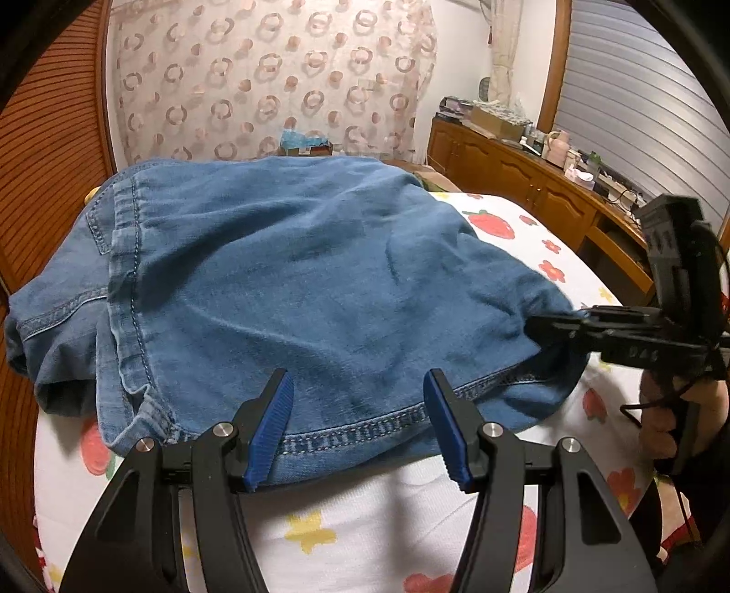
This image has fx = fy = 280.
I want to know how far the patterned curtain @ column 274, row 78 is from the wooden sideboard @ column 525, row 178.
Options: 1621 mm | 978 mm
1621 mm

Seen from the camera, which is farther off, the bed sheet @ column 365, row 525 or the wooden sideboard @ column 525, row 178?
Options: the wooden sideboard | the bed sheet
the wooden sideboard

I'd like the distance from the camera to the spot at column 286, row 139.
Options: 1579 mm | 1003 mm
1579 mm

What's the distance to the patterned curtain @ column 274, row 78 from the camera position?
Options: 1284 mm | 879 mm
1284 mm

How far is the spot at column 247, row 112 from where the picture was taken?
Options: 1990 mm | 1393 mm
1393 mm

